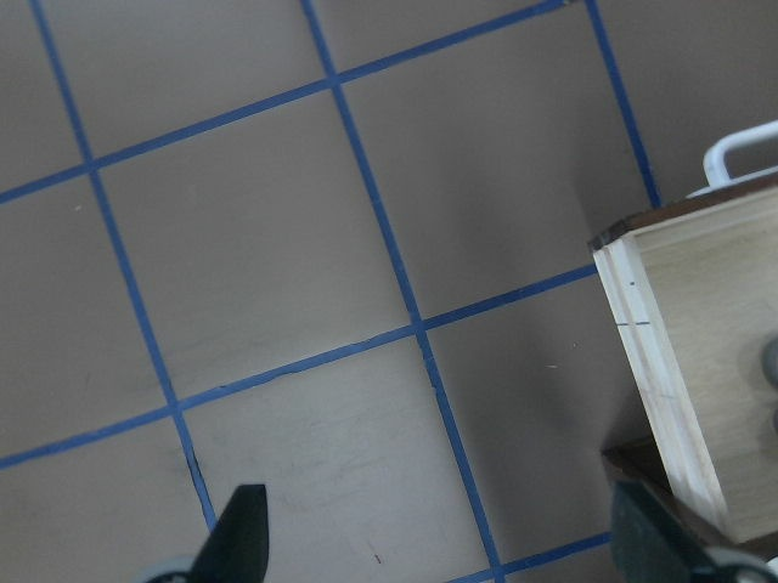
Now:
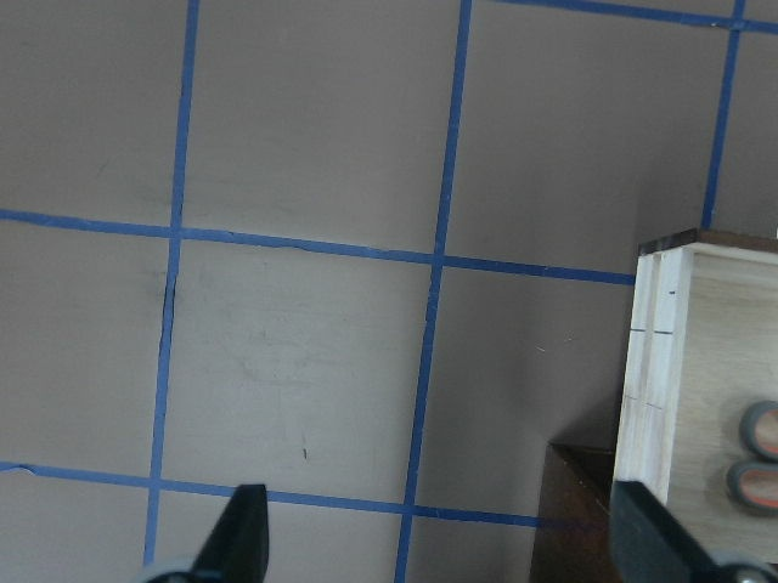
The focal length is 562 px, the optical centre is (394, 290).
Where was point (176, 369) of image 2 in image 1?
hidden
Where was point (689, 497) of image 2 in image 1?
[747, 462]
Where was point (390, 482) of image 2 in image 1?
[469, 552]
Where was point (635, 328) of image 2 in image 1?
[619, 323]
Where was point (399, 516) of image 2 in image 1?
[491, 581]
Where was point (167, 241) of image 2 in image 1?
[170, 418]
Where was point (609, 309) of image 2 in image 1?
[598, 300]
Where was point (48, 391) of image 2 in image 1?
out of view
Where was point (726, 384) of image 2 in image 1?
[731, 337]
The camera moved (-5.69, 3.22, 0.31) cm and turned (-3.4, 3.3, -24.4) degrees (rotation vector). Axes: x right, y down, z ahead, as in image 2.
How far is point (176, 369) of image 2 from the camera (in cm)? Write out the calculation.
Same point in image 1: hidden, so can't triangulate
Estimated depth ≈ 52.7 cm
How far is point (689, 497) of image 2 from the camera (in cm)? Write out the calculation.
Same point in image 1: (747, 462)
Lens distortion: small
Without the rotation = (747, 462) rotated by (3.4, -3.3, 24.4) degrees = (608, 539)
Parallax in x = 608 - 689 = -81 px
Pixels from centre = 608 - 394 = 214 px
Depth = (focal length × move right - pixels from centre × move ahead) / parallax = (562 × (-5.69) - 214 × 0.31) / (-81) = (-3197.78 - 66.34) / (-81) = -3264.12 / (-81) = 40.3 cm
